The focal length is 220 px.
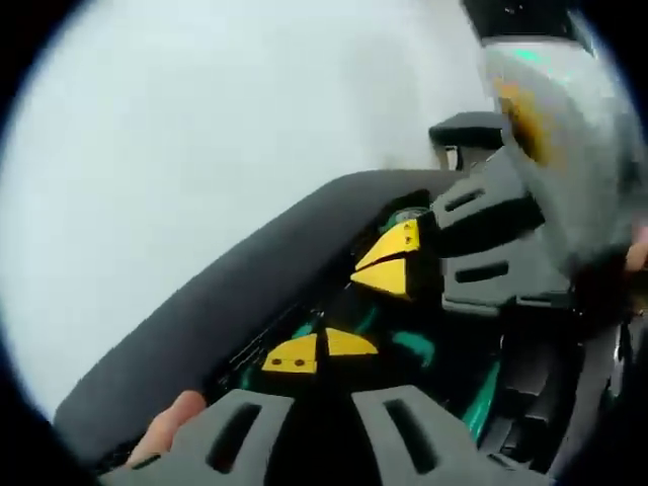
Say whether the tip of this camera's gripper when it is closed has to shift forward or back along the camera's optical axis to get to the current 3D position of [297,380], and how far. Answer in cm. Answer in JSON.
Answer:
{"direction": "back", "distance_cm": 5.6}

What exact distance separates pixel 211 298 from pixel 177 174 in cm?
20.8

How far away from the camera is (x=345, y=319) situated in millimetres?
131

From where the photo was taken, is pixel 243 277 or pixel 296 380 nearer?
pixel 296 380

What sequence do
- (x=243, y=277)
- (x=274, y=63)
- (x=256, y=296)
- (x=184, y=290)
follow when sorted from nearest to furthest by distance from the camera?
(x=256, y=296) → (x=243, y=277) → (x=184, y=290) → (x=274, y=63)

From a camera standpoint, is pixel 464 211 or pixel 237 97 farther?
pixel 237 97

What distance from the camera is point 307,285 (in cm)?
17.8

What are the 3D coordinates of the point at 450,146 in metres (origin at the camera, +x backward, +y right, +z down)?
(-0.904, 0.628, -0.494)

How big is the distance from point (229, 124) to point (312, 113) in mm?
201

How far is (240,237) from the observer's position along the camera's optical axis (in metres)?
0.374

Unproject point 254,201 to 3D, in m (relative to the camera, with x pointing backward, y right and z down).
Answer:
(-0.382, -0.140, -0.075)

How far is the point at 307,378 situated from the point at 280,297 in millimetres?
111

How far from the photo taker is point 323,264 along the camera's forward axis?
0.197 metres

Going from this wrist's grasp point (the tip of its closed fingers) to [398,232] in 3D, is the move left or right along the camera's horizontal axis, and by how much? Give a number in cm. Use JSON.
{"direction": "right", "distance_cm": 4.6}

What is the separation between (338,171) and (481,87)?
1.923 metres

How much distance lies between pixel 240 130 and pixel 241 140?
2.0 cm

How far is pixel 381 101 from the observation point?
0.584m

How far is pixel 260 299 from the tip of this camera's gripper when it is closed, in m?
0.087

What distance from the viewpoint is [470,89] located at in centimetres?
107.8

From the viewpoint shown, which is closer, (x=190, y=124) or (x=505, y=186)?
(x=505, y=186)

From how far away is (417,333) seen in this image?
104mm

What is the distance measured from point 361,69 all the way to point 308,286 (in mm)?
667

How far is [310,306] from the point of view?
0.152 metres

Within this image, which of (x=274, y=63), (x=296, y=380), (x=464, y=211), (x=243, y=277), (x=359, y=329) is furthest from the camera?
(x=274, y=63)

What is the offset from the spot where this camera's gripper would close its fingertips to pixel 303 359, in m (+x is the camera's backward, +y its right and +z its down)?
(0.042, -0.008, 0.000)

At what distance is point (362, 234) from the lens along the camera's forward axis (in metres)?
0.211

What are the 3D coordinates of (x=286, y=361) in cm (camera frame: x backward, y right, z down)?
(-8.1, -1.9, 5.2)
